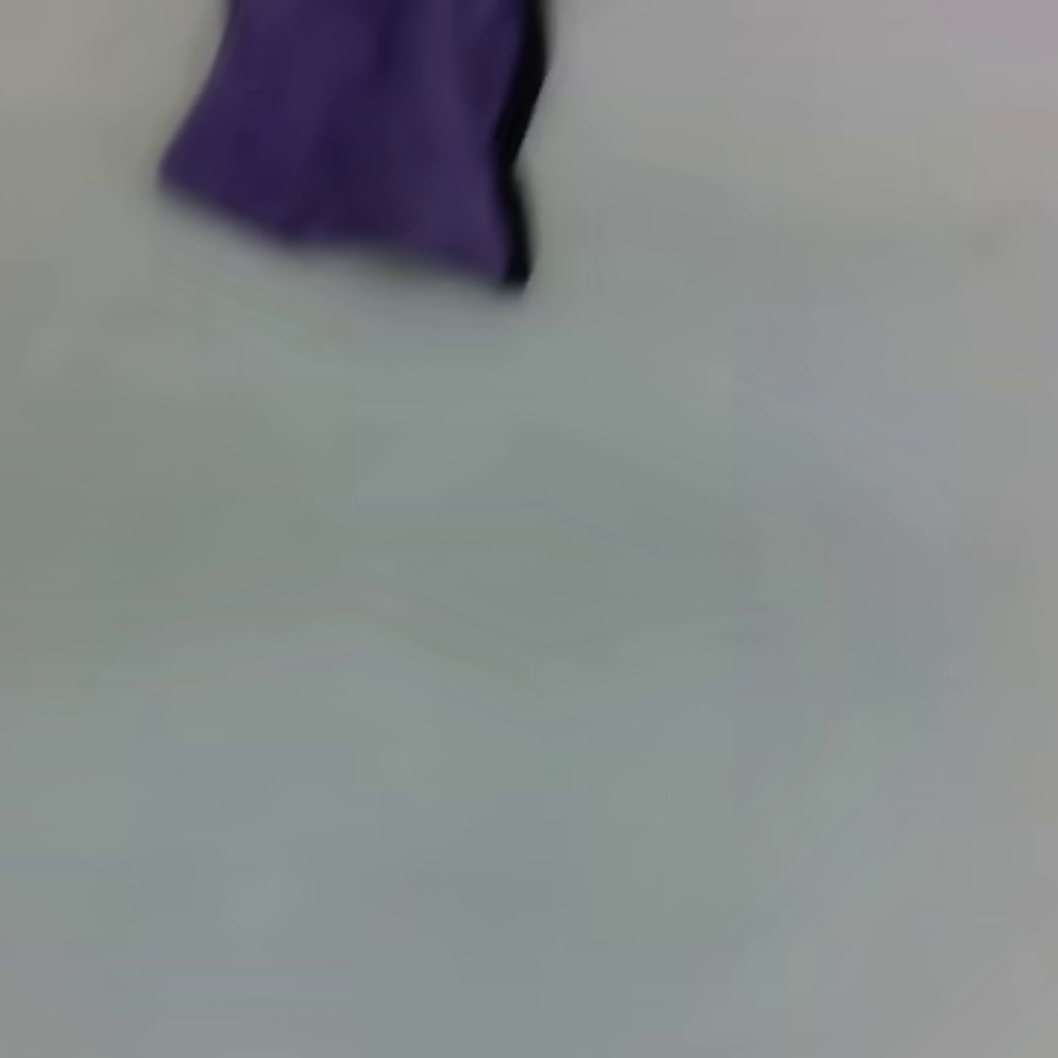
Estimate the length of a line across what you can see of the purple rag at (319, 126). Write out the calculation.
Real size ≈ 9.4 cm
Opposite edges: (189, 116), (520, 143)
Size in the image = √((520 - 189)² + (143 - 116)²) = 332 px
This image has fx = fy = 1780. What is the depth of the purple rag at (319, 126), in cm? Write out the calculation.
Distance from the camera = focal length × real size / size in the image = 1780 × 9.4 / 332 = 50.4 cm
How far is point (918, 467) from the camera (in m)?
0.491
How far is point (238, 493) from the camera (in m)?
0.486
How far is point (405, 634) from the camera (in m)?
0.475
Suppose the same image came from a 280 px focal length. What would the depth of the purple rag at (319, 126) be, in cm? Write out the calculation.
Distance from the camera = focal length × real size / size in the image = 280 × 9.4 / 332 = 7.9 cm
